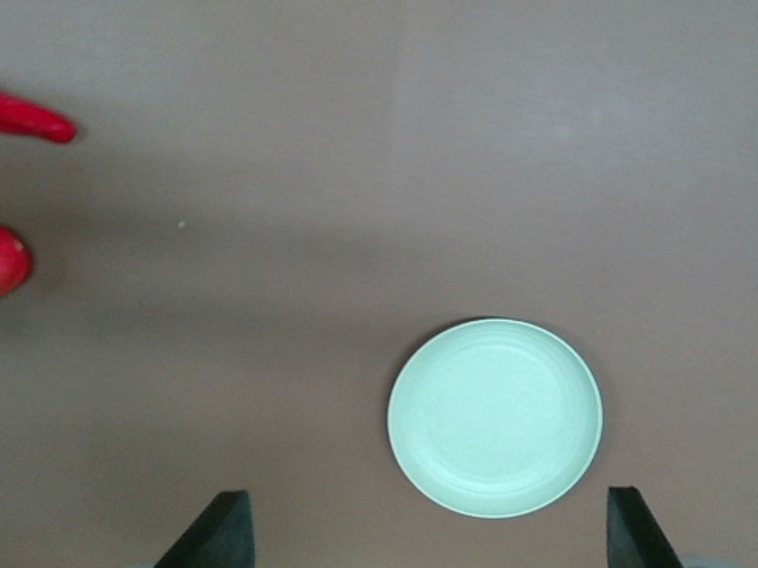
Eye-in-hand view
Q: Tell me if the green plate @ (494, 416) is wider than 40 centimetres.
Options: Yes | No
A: No
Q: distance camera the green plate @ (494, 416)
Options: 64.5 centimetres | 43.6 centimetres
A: 64.5 centimetres
